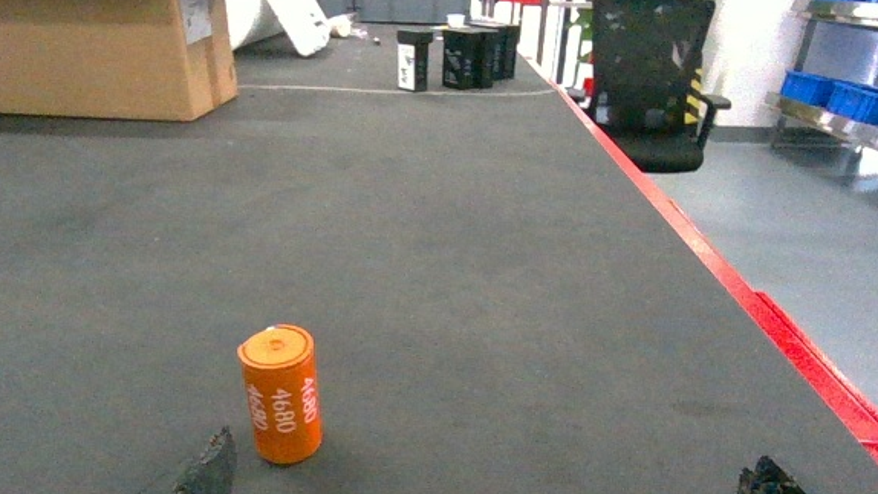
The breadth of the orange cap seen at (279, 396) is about 4.3 centimetres.
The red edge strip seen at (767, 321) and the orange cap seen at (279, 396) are 47.0 centimetres apart.
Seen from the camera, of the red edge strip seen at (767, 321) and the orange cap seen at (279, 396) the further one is the red edge strip.
